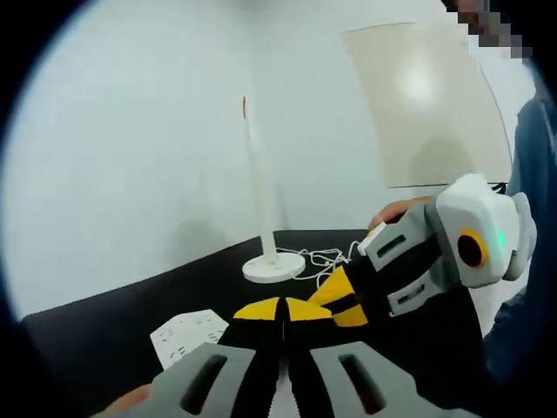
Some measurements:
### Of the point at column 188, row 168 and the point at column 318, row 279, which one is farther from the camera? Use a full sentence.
Checking the point at column 318, row 279 against the point at column 188, row 168, the farther from the camera turns out to be the point at column 188, row 168.

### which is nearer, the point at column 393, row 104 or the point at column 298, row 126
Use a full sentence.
Comparing the point at column 393, row 104 and the point at column 298, row 126, the smaller distance from the camera belongs to the point at column 393, row 104.

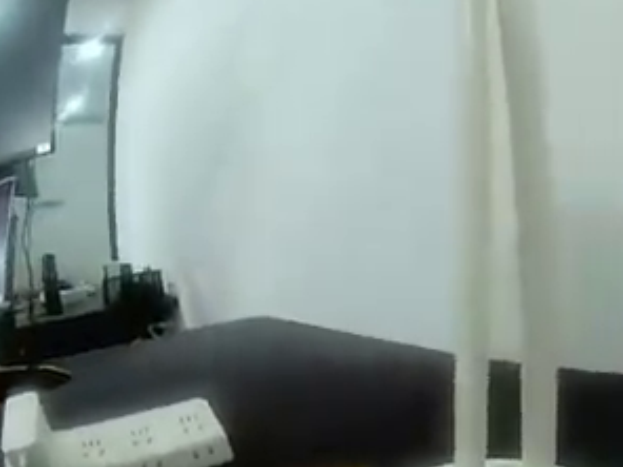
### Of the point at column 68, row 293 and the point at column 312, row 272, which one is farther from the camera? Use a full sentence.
Checking the point at column 312, row 272 against the point at column 68, row 293, the farther from the camera turns out to be the point at column 68, row 293.

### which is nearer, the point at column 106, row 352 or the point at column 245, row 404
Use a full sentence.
Comparing the point at column 106, row 352 and the point at column 245, row 404, the smaller distance from the camera belongs to the point at column 245, row 404.

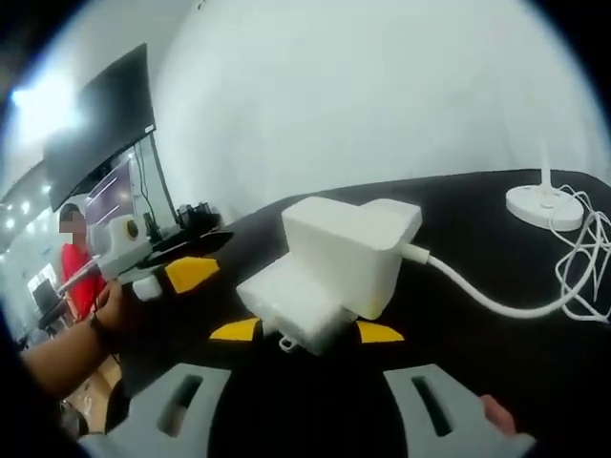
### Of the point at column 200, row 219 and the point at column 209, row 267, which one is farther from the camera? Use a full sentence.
Checking the point at column 209, row 267 against the point at column 200, row 219, the farther from the camera turns out to be the point at column 200, row 219.

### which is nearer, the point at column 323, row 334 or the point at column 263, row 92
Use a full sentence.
Comparing the point at column 323, row 334 and the point at column 263, row 92, the smaller distance from the camera belongs to the point at column 323, row 334.

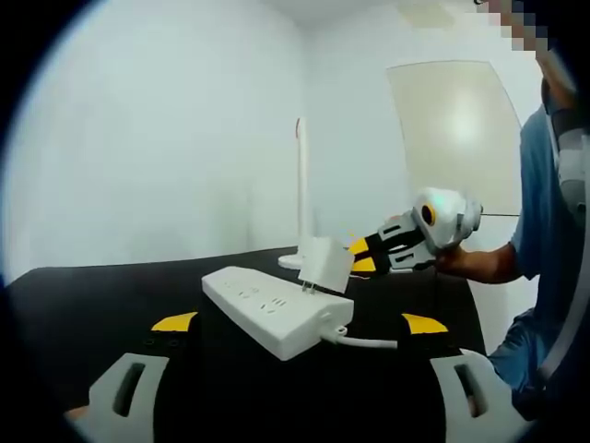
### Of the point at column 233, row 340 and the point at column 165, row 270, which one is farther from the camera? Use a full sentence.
Checking the point at column 165, row 270 against the point at column 233, row 340, the farther from the camera turns out to be the point at column 165, row 270.

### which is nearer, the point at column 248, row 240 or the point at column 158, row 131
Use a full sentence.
Comparing the point at column 248, row 240 and the point at column 158, row 131, the smaller distance from the camera belongs to the point at column 158, row 131.

